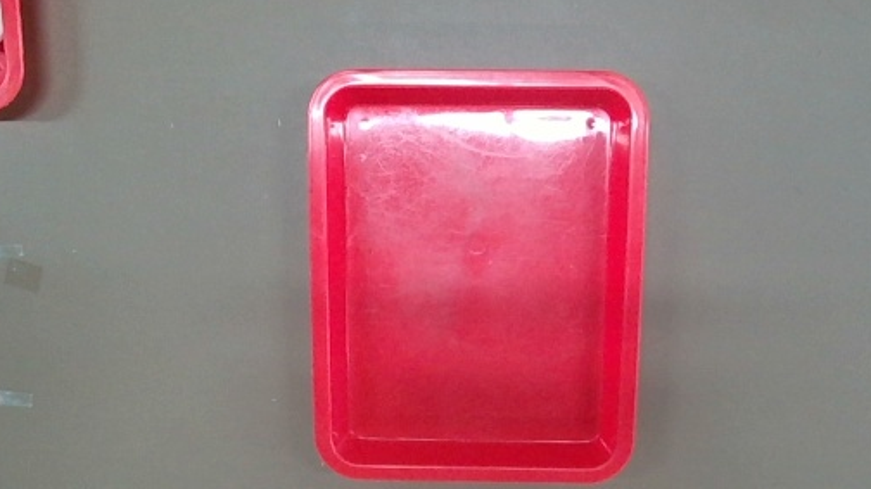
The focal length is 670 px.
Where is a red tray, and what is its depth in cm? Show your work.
Position in the image: (325, 285)
Opposite edges: (475, 480), (479, 71)
Span in the image = √((479 - 475)² + (480 - 71)²) = 409 px
Physical span ≈ 33.2 cm
Distance = focal length · physical span / span in the image = 670 · 33.2 / 409 = 54.4 cm
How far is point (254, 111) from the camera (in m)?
0.55
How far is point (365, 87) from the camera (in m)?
0.52
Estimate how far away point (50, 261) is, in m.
0.57
